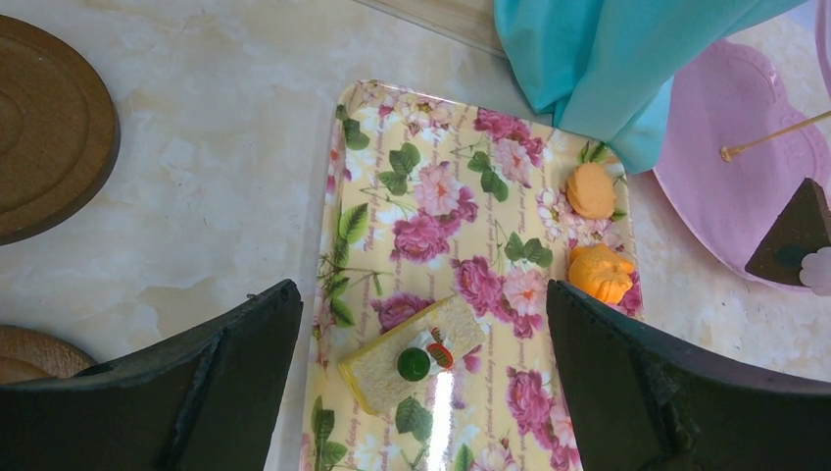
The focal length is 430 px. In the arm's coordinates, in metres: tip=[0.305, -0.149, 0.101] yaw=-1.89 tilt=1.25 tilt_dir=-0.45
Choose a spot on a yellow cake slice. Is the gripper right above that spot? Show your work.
Yellow cake slice: at (379, 387)
Spot straight below the gripper: (363, 323)
Offset right in the image ~ 0.000 m
Offset up in the image ~ -0.032 m
Image right, in the arm's axes = (cos(yaw), sin(yaw)) = (cos(-1.89), sin(-1.89)) = (-0.314, -0.949)
Image up, in the arm's axes = (-sin(yaw), cos(yaw)) = (0.949, -0.314)
Move = offset right * image right + offset up * image up = 0.000 * (-0.314, -0.949) + (-0.032) * (0.949, -0.314) = (-0.030, 0.010) m
Target = tip + move = (0.305, -0.149) + (-0.030, 0.010) = (0.275, -0.139) m
Length of the move = sqrt((-0.030)**2 + 0.010**2) = 0.032 m
Lined up (within 0.02 m)? 0.032 >= 0.02, so no
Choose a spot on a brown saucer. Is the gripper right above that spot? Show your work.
Brown saucer: at (59, 122)
Spot straight below the gripper: (363, 323)
Offset right in the image ~ -0.149 m
Offset up in the image ~ 0.080 m
Image right, in the arm's axes = (cos(yaw), sin(yaw)) = (cos(-1.89), sin(-1.89)) = (-0.314, -0.949)
Image up, in the arm's axes = (-sin(yaw), cos(yaw)) = (0.949, -0.314)
Move = offset right * image right + offset up * image up = -0.149 * (-0.314, -0.949) + 0.080 * (0.949, -0.314) = (0.123, 0.116) m
Target = tip + move = (0.305, -0.149) + (0.123, 0.116) = (0.428, -0.033) m
Length of the move = sqrt(0.123**2 + 0.116**2) = 0.169 m
Lined up (within 0.02 m)? 0.169 >= 0.02, so no
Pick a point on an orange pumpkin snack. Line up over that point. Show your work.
Orange pumpkin snack: at (601, 270)
Spot straight below the gripper: (363, 323)
Offset right in the image ~ 0.135 m
Offset up in the image ~ 0.034 m
Image right, in the arm's axes = (cos(yaw), sin(yaw)) = (cos(-1.89), sin(-1.89)) = (-0.314, -0.949)
Image up, in the arm's axes = (-sin(yaw), cos(yaw)) = (0.949, -0.314)
Move = offset right * image right + offset up * image up = 0.135 * (-0.314, -0.949) + 0.034 * (0.949, -0.314) = (-0.010, -0.139) m
Target = tip + move = (0.305, -0.149) + (-0.010, -0.139) = (0.295, -0.288) m
Length of the move = sqrt((-0.010)**2 + (-0.139)**2) = 0.139 m
Lined up already (within 0.02 m)? 0.139 >= 0.02, so no
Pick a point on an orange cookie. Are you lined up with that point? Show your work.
Orange cookie: at (590, 186)
Spot straight below the gripper: (363, 323)
Offset right in the image ~ 0.148 m
Offset up in the image ~ 0.097 m
Image right, in the arm's axes = (cos(yaw), sin(yaw)) = (cos(-1.89), sin(-1.89)) = (-0.314, -0.949)
Image up, in the arm's axes = (-sin(yaw), cos(yaw)) = (0.949, -0.314)
Move = offset right * image right + offset up * image up = 0.148 * (-0.314, -0.949) + 0.097 * (0.949, -0.314) = (0.046, -0.171) m
Target = tip + move = (0.305, -0.149) + (0.046, -0.171) = (0.351, -0.320) m
Length of the move = sqrt(0.046**2 + (-0.171)**2) = 0.177 m
Lined up (within 0.02 m)? 0.177 >= 0.02, so no
